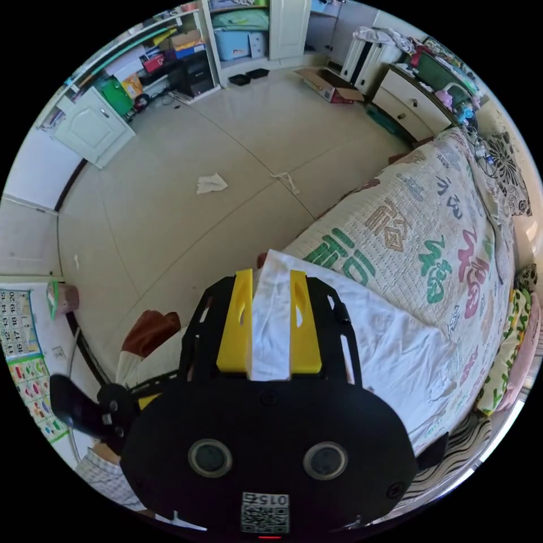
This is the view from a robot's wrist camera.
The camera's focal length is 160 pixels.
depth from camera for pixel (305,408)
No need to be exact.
About 40 mm.

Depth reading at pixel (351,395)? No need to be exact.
About 42 mm.

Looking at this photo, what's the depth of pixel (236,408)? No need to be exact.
About 40 mm.

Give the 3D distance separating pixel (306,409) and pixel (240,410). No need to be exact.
About 21 mm.

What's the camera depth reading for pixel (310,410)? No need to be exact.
About 40 mm.

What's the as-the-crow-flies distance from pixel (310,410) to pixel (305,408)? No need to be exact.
About 2 mm.

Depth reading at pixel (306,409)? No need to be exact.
About 40 mm.

